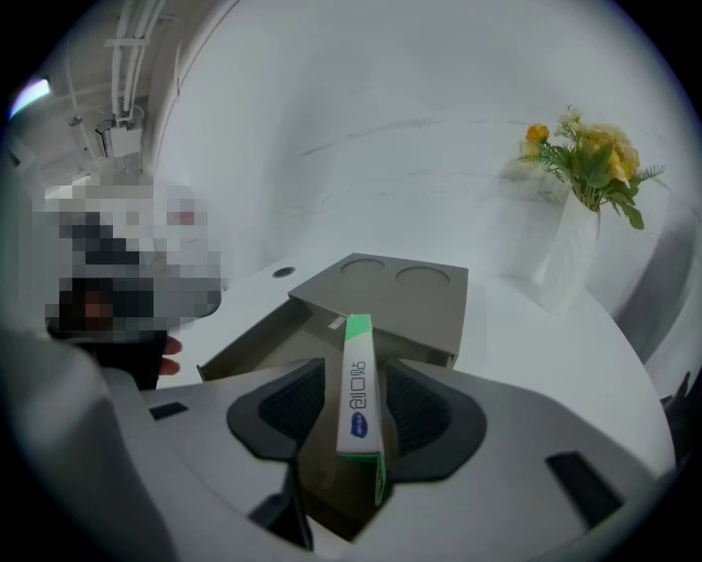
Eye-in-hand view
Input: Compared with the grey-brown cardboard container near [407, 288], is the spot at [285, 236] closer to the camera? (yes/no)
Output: No.
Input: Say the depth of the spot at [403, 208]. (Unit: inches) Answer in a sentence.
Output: The range from the camera to the spot at [403, 208] is 12.7 inches.
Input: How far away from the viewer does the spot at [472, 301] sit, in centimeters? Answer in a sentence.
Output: The estimated depth of the spot at [472, 301] from the camera is 24.5 centimeters.
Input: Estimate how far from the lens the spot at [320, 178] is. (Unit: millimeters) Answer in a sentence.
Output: The spot at [320, 178] sits 369 millimeters from the camera.
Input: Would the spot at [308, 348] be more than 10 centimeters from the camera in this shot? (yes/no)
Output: Yes.
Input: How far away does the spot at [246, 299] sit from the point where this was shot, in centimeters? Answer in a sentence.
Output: The spot at [246, 299] sits 34.8 centimeters from the camera.
